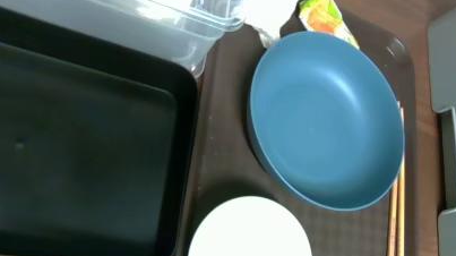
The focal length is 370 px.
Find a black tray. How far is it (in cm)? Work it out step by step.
Location: (42, 116)
Endpoints: (22, 255), (45, 24)
Size in pixels = √((45 - 22)² + (255 - 24)²) = 232 px
Physical size ≈ 18.9 cm
Distance from the camera = focal length · physical size / size in pixels = 370 · 18.9 / 232 = 30.1 cm
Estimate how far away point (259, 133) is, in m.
0.385
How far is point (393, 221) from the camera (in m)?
0.458
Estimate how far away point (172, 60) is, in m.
0.355
